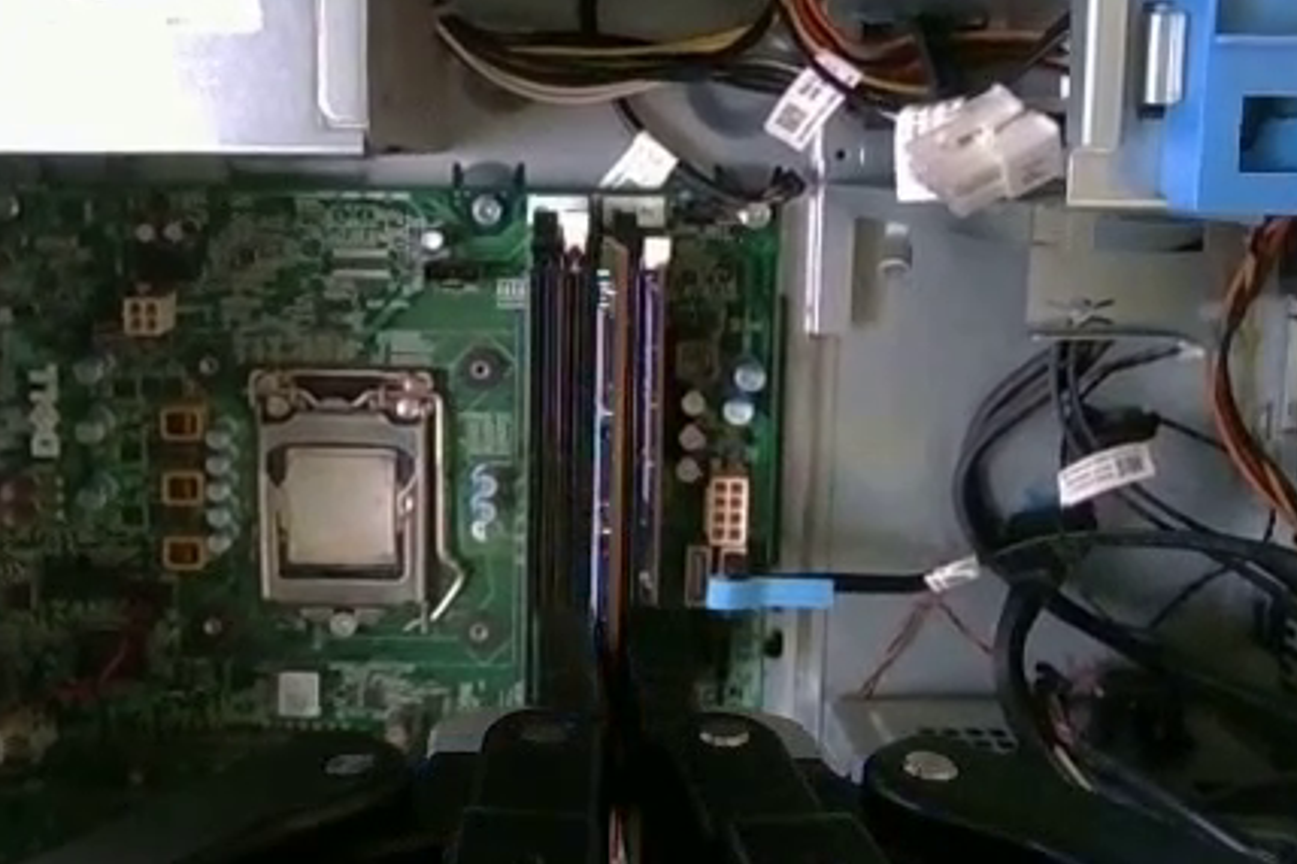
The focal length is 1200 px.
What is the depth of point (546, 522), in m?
0.33
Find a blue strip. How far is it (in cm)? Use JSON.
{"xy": [731, 595], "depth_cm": 31.4}
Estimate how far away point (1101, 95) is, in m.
0.17
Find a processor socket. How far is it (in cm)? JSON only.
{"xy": [346, 438], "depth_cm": 32.8}
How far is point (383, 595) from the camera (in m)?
0.33
